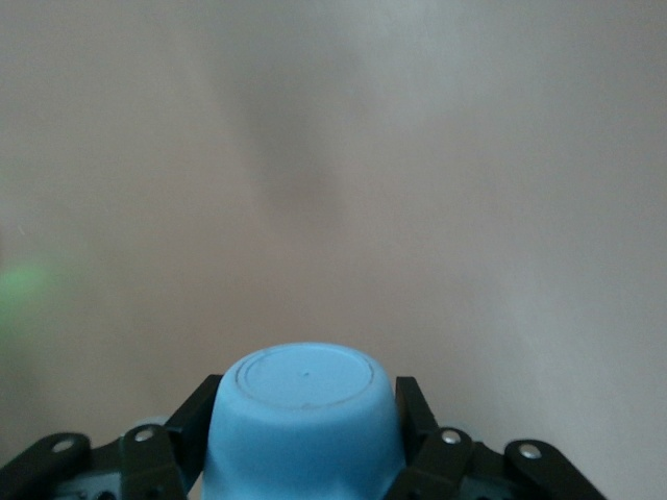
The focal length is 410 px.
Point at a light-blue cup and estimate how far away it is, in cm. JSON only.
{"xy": [304, 421], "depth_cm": 10.6}
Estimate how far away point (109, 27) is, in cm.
43.5
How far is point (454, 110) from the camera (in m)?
0.376
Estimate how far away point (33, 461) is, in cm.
9.7
